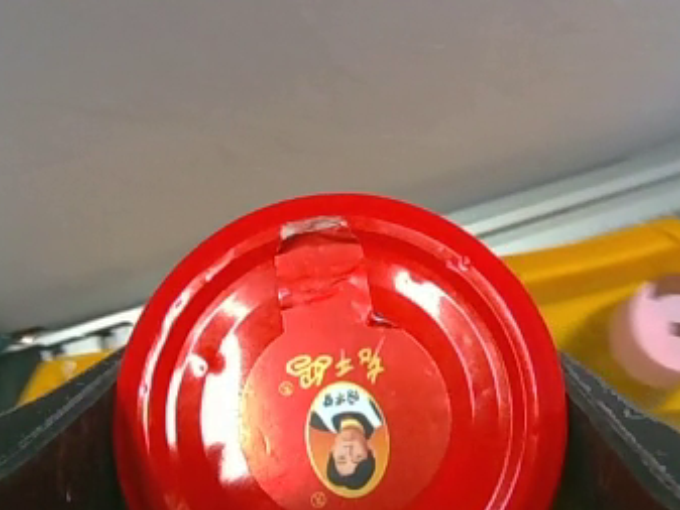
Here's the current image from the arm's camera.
- depth excess of the spot at x=337, y=73 over the spot at x=432, y=363 (mm): 219
- the spot at x=442, y=146 distance from viewpoint (mm): 423
- farther from viewpoint the spot at x=523, y=456 vs the spot at x=503, y=220: spot at x=503, y=220
- the spot at x=130, y=53 z distance from camera (mm): 280
